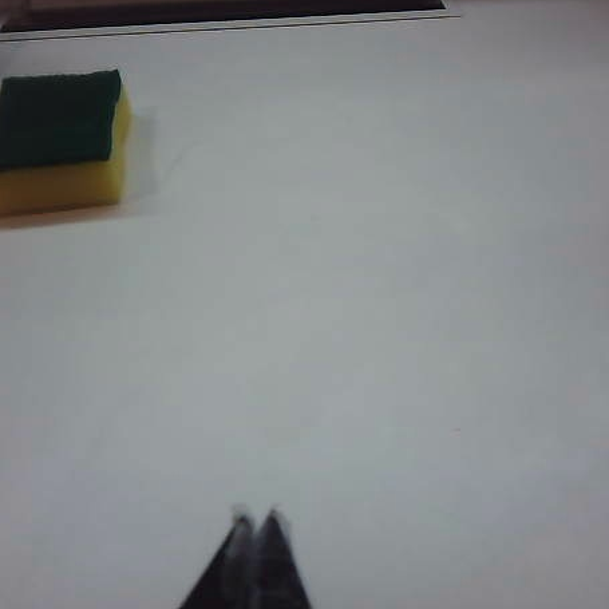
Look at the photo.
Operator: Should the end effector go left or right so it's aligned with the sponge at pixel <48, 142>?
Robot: left
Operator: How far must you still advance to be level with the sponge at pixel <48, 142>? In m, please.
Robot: 0.246 m
